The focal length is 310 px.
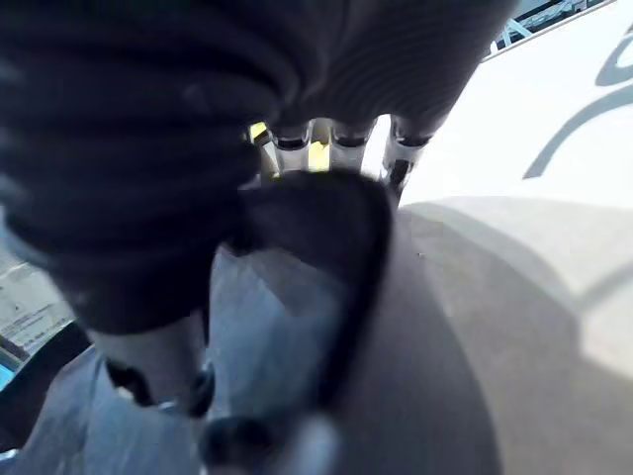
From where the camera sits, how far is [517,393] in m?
0.12

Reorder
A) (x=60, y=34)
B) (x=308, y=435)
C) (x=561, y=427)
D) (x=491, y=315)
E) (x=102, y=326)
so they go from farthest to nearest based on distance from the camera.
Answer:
1. (x=491, y=315)
2. (x=561, y=427)
3. (x=308, y=435)
4. (x=102, y=326)
5. (x=60, y=34)

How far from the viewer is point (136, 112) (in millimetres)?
47

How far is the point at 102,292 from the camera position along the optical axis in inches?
2.41

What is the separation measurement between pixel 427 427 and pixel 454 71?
98 millimetres

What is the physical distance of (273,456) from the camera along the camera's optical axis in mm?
91

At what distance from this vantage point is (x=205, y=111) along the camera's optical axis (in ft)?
0.17

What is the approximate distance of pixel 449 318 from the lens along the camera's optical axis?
0.506 ft

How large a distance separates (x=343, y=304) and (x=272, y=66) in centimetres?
7.8

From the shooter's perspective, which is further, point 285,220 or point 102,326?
point 285,220

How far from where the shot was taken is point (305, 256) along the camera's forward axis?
0.11m

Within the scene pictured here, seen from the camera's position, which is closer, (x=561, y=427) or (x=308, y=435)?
(x=308, y=435)

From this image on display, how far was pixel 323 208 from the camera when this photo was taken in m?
0.12

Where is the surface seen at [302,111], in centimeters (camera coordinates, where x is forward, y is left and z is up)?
(8.5, 0.0, 3.9)

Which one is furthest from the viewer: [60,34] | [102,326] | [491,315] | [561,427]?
[491,315]

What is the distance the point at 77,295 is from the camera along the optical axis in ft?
0.20

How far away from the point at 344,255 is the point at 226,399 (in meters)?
0.07

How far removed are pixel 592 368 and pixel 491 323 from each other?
38 mm

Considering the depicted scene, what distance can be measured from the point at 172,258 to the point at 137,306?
0.52 inches

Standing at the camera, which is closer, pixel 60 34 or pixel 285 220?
pixel 60 34

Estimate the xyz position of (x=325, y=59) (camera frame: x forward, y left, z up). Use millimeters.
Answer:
(63, -5, 39)

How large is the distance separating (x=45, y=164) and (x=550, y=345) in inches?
6.88

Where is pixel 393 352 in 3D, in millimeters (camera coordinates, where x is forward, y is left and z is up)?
(106, -31, -34)
